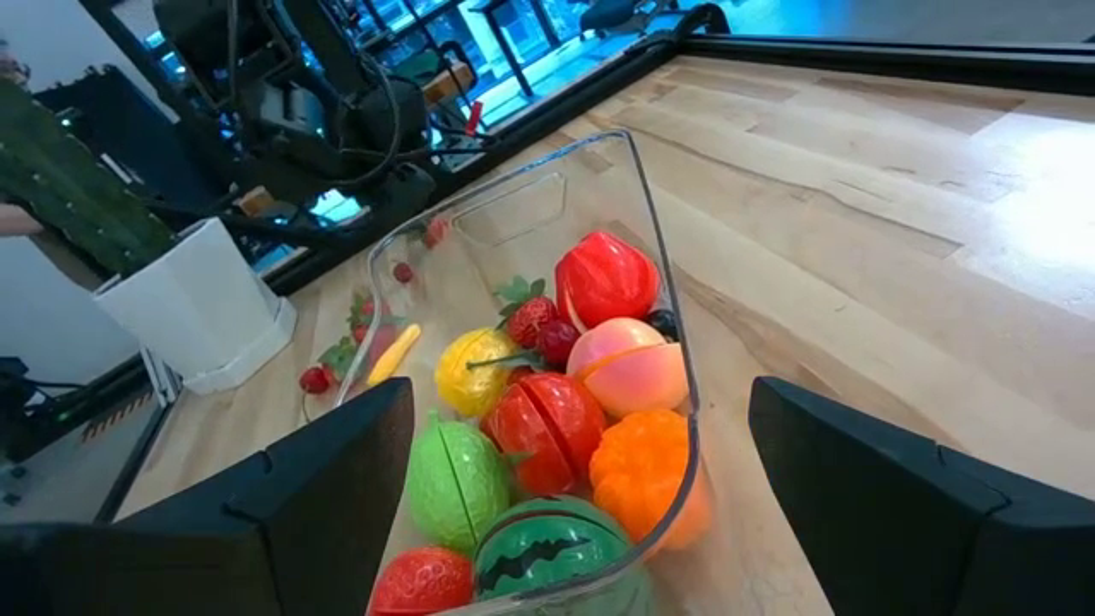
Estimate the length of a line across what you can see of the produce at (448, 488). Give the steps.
Actual size ≈ 4.7 cm
Edges: (420, 529), (485, 439)
Size in the image = √((485 - 420)² + (529 - 439)²) = 111 px
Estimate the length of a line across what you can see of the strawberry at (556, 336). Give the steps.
Actual size ≈ 2.3 cm
Edges: (545, 360), (564, 322)
Size in the image = √((564 - 545)² + (360 - 322)²) = 42 px
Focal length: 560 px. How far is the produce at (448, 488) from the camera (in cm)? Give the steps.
Depth = focal length · actual size / size in the image = 560 · 4.7 / 111 = 23.7 cm
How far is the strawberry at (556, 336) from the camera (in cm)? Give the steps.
Depth = focal length · actual size / size in the image = 560 · 2.3 / 42 = 30.7 cm
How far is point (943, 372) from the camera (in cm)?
22.7
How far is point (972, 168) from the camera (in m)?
0.307
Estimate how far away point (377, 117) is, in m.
0.502
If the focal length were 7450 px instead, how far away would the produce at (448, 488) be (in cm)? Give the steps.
Depth = focal length · actual size / size in the image = 7450 · 4.7 / 111 = 315.5 cm
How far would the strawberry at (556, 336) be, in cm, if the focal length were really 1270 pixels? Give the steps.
Depth = focal length · actual size / size in the image = 1270 · 2.3 / 42 = 69.5 cm
